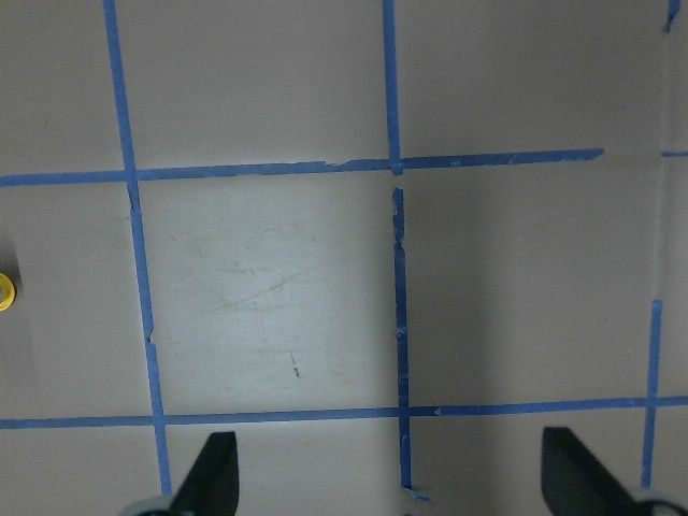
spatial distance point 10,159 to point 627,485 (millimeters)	678
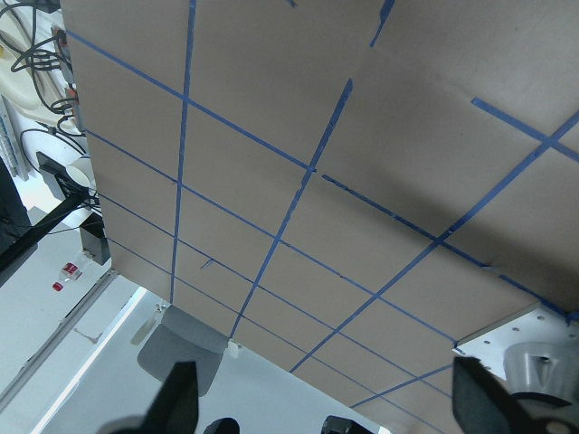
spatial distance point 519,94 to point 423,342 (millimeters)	624
